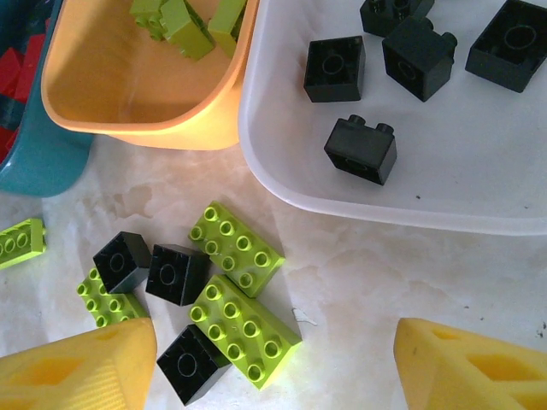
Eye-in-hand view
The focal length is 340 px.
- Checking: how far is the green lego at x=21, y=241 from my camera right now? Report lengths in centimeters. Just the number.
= 29.4
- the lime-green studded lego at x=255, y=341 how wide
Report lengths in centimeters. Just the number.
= 3.4
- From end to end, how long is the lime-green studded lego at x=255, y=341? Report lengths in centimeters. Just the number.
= 6.4
